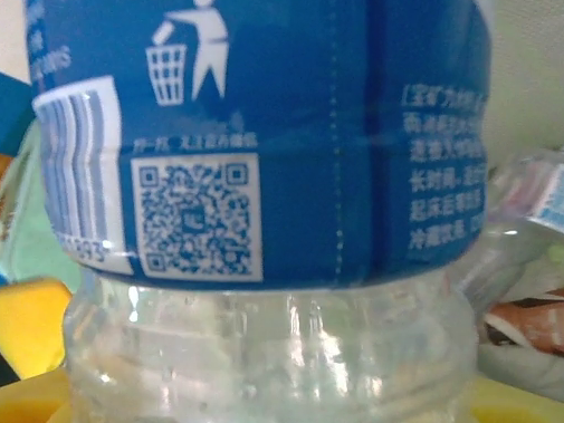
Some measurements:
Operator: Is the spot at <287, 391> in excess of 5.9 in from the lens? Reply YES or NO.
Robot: NO
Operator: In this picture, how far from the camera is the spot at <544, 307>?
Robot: Around 13.0 in.
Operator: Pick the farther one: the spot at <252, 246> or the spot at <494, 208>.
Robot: The spot at <494, 208> is further.
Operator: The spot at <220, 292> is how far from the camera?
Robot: The camera is 2.5 in from the spot at <220, 292>.
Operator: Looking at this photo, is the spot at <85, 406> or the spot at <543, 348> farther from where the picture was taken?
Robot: My answer is the spot at <543, 348>.
